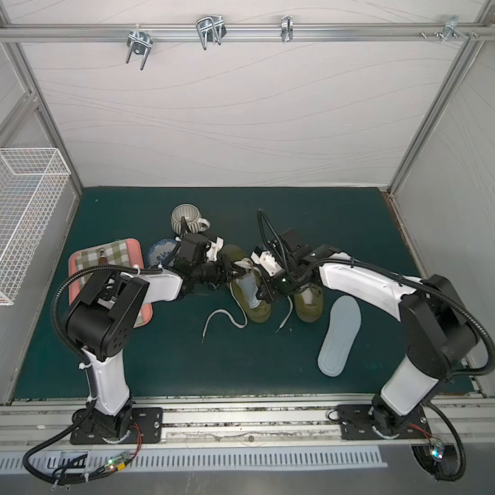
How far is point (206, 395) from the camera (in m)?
0.817
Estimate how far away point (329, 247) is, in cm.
69.0
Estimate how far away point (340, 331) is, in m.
0.886
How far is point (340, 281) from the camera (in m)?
0.613
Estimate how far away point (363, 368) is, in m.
0.832
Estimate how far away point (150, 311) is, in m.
0.920
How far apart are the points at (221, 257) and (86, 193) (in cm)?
66.2
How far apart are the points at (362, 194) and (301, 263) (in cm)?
70.1
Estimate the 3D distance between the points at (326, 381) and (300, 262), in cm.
35.3
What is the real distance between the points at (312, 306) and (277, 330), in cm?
11.5
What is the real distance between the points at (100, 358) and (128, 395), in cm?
20.2
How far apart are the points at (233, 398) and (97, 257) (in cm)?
57.6
